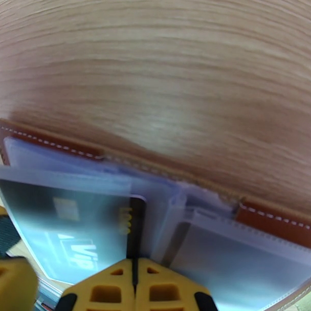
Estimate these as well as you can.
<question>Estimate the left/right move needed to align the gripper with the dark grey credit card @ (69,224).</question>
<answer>Left by 0.026 m.</answer>
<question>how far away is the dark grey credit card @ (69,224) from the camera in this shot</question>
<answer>Approx. 0.076 m.</answer>
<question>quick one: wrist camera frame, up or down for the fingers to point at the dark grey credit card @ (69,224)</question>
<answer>Up.</answer>
